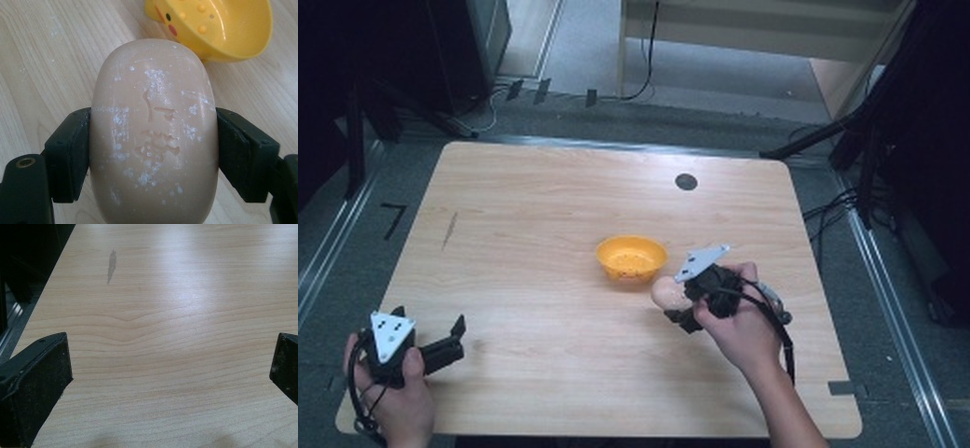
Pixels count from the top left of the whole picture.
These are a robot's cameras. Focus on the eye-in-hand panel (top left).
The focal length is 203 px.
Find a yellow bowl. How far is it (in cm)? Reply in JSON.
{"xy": [222, 25], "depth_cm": 17.3}
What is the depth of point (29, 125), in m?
0.17
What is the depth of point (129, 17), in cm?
19.8
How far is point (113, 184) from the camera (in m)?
0.08
